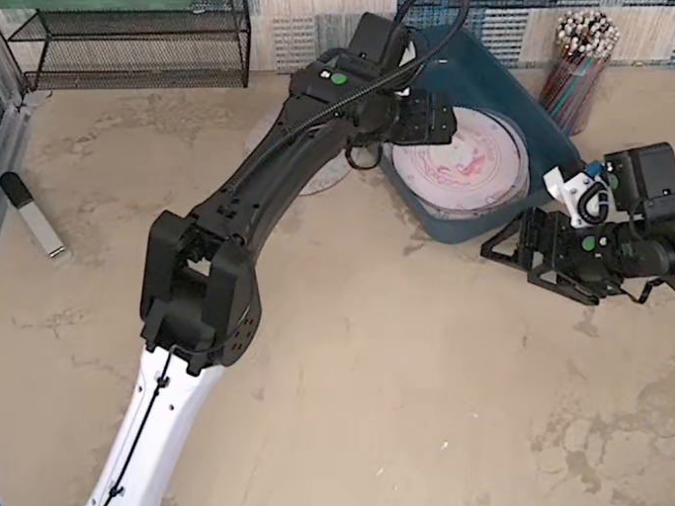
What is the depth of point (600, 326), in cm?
95.7
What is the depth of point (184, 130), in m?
1.167
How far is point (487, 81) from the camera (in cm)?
117.0
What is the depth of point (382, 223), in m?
1.056
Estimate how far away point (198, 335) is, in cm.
64.0
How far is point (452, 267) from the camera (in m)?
1.000
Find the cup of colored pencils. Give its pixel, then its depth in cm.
(586, 38), 102.4 cm
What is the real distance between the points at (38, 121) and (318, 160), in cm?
67.9
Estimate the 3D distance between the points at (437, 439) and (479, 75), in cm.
56.7
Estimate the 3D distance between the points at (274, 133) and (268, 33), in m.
0.525
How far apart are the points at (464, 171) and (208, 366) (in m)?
0.525
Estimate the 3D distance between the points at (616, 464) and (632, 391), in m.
0.094
